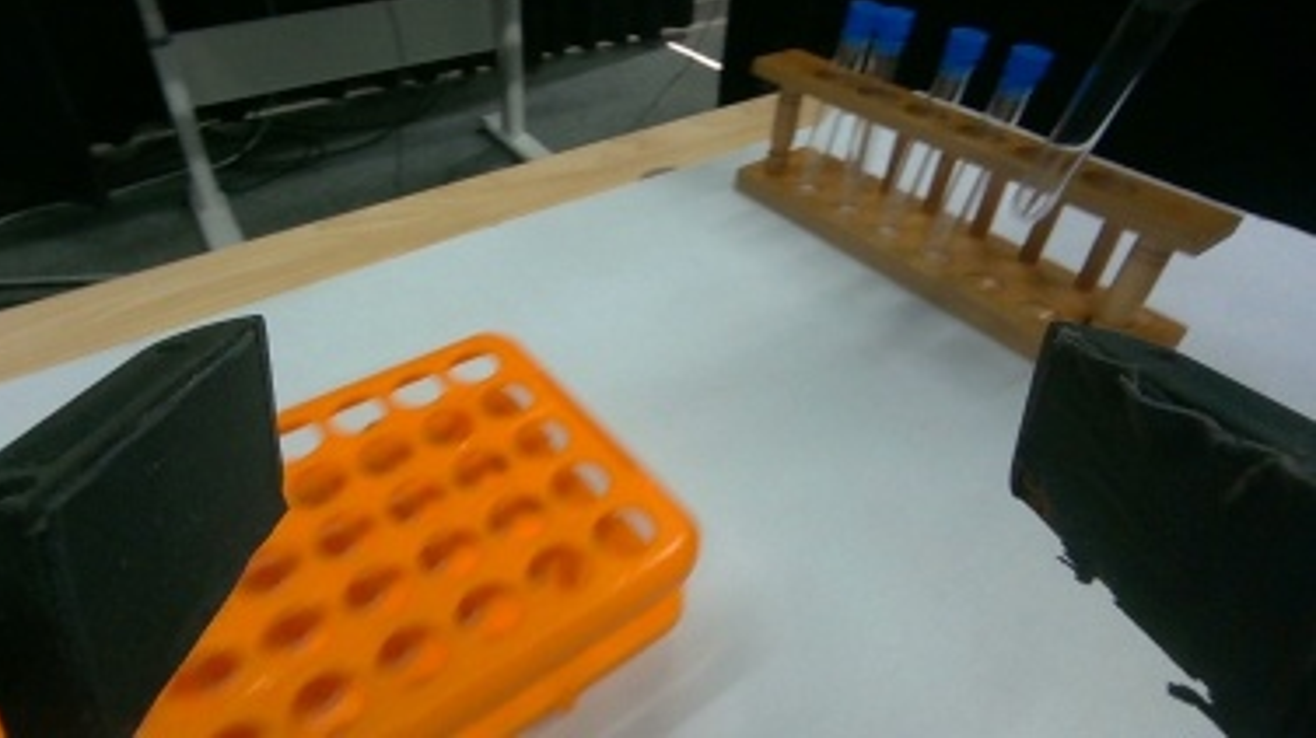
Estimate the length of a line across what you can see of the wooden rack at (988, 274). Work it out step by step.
Real size ~ 9.1 cm
Edges: (937, 302), (1003, 125)
Size in the image = sqrt((1003 - 937)**2 + (302 - 125)**2) = 189 px
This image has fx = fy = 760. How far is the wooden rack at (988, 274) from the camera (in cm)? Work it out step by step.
Depth = focal length * real size / size in the image = 760 * 9.1 / 189 = 36.6 cm
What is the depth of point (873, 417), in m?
0.327
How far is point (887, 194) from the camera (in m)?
0.455
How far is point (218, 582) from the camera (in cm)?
7.7
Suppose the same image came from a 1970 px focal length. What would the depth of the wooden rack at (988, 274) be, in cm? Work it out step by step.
Depth = focal length * real size / size in the image = 1970 * 9.1 / 189 = 94.9 cm
